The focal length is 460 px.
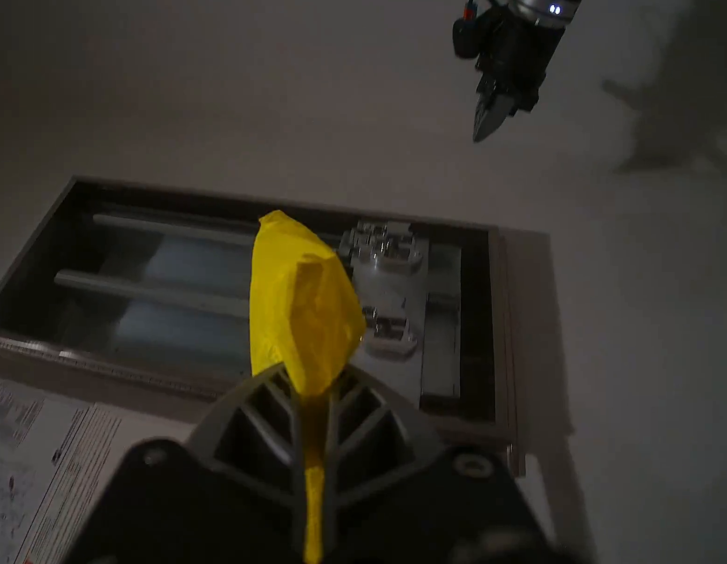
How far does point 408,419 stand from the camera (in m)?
0.099

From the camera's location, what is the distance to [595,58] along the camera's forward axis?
27.01 inches

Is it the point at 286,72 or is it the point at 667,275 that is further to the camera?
the point at 286,72

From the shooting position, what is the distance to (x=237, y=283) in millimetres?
686

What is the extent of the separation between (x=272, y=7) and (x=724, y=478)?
35.70 inches

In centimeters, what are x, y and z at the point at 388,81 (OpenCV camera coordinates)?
(4.9, -34.4, 75.6)

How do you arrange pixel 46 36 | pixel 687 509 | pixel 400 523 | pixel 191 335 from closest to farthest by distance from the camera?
1. pixel 400 523
2. pixel 687 509
3. pixel 191 335
4. pixel 46 36

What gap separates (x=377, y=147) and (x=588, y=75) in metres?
0.368

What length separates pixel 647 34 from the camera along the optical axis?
25.21 inches

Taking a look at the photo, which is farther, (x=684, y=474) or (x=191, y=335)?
(x=191, y=335)

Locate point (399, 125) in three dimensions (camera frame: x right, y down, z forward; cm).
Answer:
(7.2, -29.0, 82.9)

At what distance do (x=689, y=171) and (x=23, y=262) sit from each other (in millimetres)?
1136

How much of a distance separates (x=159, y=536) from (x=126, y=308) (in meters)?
0.669

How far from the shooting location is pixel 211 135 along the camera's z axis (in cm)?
80.3

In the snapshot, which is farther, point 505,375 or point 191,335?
point 191,335

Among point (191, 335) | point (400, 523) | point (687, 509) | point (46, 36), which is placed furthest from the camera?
point (46, 36)

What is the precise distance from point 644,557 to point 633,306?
32.6cm

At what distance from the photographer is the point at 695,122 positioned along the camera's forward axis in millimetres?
745

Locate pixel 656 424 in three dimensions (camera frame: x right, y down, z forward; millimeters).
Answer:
(357, 175, 542)

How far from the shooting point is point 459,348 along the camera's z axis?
539mm

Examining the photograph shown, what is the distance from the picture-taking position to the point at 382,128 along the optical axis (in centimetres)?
83.3

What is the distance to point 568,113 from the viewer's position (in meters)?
0.768

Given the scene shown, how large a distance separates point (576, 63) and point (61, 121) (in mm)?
965
